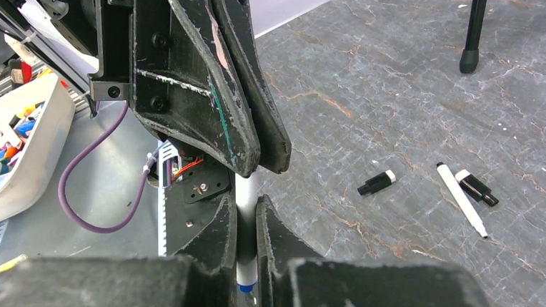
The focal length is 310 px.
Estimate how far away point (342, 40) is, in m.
0.498
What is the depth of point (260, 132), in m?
0.120
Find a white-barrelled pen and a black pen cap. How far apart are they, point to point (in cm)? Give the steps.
White-barrelled pen: pixel (444, 171), depth ≈ 31.1 cm
Black pen cap: pixel (475, 189), depth ≈ 28.8 cm
Offset in the image plane ≈ 2.2 cm
Depth offset = 31.1 - 28.8 = 2.3 cm
Straight-line distance = √(offset in the image plane² + depth offset²) = √(2.2² + 2.3²) = 3.2 cm
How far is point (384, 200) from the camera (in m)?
0.326
